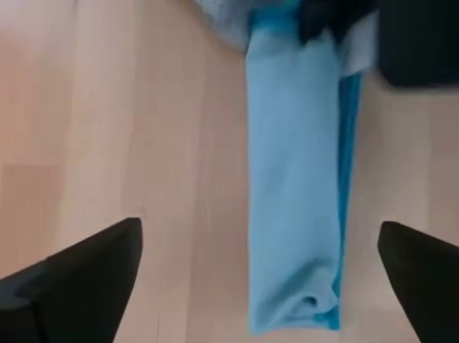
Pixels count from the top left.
For the blue towel, is its width over 0.1 m?
=> no
How long would the blue towel be if I held it up to a ruler? Report lengths in metres. Use a full sentence.
=> At its longest, the blue towel measures roughly 0.166 m.
The blue towel — depth? Report lengths in metres. Use a full sentence.
=> The photo places the blue towel at a depth of 0.194 m.
